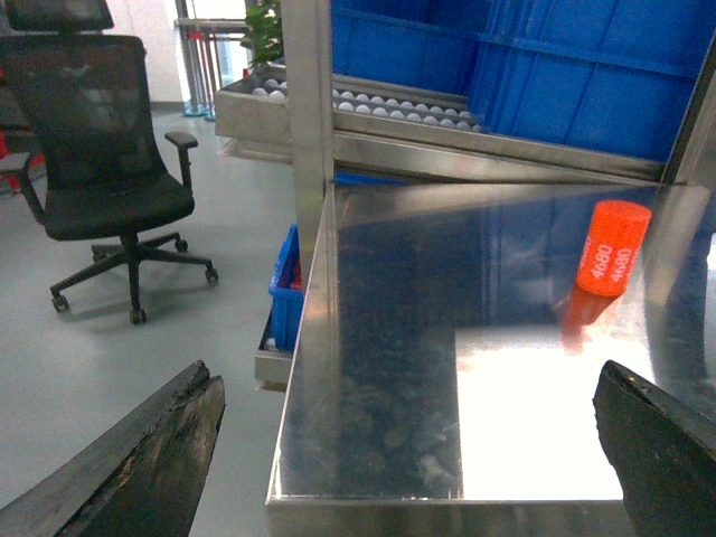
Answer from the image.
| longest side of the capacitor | 9.4 cm. |
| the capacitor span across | 4.5 cm. |
